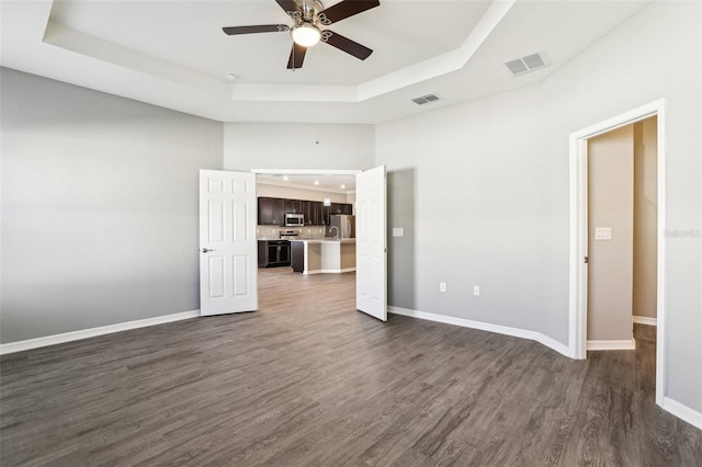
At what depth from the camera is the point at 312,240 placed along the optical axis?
8656 mm

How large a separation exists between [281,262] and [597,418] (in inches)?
355

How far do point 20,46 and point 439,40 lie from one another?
3832 millimetres

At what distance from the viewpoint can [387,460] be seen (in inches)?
65.9

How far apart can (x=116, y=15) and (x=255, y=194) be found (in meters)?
2.50

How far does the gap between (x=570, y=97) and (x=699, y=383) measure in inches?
97.0

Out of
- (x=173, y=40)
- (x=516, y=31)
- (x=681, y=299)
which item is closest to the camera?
(x=681, y=299)

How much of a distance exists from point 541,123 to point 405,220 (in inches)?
77.8

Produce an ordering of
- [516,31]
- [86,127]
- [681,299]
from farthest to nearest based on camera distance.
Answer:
[86,127] > [516,31] > [681,299]

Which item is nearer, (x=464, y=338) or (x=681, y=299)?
(x=681, y=299)

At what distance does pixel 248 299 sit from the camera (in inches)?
185

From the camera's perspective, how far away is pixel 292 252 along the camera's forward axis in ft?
29.8

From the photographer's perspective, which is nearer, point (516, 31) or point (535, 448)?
point (535, 448)

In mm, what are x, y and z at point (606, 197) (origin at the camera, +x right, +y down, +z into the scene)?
(2521, -352, 3107)

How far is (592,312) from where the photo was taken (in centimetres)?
318

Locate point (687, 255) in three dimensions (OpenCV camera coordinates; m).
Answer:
(2.16, 0.14, 2.02)

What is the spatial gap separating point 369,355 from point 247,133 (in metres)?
3.64

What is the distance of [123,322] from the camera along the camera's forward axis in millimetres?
3859

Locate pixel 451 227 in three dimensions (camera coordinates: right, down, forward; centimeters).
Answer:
(130, -8, 409)

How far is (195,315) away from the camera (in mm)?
4473

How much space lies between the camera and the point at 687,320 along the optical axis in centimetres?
202

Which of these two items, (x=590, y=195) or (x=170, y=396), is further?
(x=590, y=195)

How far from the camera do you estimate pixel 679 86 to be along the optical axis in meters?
2.05
